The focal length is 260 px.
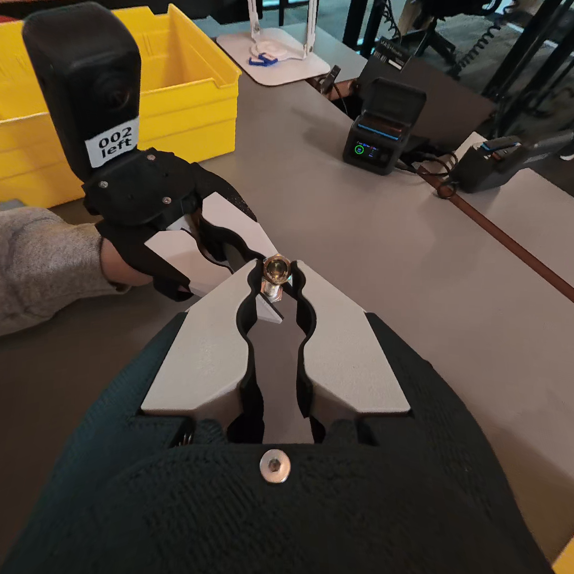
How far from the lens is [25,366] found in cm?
22.0

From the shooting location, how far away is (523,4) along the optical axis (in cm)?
260.5

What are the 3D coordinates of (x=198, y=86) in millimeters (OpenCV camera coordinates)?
(-97, -219, 280)

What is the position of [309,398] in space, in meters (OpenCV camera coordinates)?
(0.006, 0.031, 0.072)

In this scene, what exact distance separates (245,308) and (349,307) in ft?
0.13

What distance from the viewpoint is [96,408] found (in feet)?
0.21

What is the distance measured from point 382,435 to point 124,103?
0.638ft

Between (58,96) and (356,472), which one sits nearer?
(356,472)

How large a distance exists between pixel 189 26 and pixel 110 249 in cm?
34.1

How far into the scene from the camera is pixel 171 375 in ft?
0.23

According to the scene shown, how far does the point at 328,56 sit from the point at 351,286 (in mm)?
563

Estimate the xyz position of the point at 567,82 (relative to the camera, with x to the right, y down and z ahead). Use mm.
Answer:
(2256, -1647, 2171)

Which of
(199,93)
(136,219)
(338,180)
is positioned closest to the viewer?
(136,219)

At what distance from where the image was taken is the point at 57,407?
0.684 feet

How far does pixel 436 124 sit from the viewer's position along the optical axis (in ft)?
1.43

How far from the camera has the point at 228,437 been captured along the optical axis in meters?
0.21

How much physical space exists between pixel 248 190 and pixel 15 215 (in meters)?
0.23

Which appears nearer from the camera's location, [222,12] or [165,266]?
[165,266]

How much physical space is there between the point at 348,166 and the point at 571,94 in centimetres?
296.3

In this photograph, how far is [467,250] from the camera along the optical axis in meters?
0.33

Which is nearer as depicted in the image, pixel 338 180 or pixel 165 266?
pixel 165 266

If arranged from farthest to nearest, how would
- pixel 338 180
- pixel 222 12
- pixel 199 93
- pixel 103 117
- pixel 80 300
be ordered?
pixel 222 12 → pixel 338 180 → pixel 199 93 → pixel 80 300 → pixel 103 117

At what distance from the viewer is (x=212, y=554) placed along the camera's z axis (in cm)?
4.0
